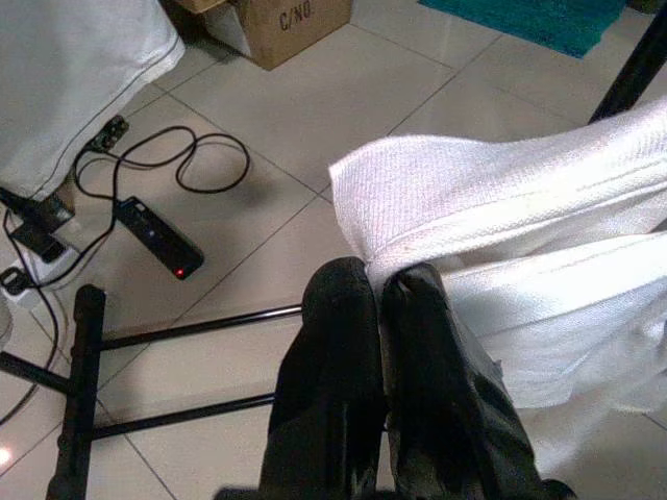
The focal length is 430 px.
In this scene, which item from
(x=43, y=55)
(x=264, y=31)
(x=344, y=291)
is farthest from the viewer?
(x=264, y=31)

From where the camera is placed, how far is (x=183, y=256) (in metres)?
0.83

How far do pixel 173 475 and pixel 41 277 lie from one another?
44.5 centimetres

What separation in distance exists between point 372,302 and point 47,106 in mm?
454

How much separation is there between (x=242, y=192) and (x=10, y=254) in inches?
18.49

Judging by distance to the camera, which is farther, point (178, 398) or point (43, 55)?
point (178, 398)

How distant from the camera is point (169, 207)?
36.23 inches

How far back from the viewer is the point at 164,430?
70.7 centimetres

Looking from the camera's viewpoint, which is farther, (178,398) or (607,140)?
(178,398)

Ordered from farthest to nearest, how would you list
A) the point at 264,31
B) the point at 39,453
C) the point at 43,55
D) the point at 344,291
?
the point at 264,31
the point at 39,453
the point at 43,55
the point at 344,291

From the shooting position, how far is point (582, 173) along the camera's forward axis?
3.12 inches

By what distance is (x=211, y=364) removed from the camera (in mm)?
756

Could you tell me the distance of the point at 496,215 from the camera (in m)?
0.08

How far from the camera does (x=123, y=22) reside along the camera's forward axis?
383 mm

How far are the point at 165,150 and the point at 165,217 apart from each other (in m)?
0.19

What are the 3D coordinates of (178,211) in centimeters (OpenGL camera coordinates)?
(-34.3, 8.5, -91.5)

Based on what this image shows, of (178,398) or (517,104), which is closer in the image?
(178,398)

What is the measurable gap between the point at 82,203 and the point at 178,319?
375 mm

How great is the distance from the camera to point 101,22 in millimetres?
379

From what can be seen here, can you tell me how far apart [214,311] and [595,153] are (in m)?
0.78

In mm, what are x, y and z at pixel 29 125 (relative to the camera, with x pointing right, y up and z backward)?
(-284, 116, -388)

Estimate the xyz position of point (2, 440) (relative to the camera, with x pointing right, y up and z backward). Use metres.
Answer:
(-0.558, -0.315, -0.704)

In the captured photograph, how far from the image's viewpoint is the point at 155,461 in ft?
2.24
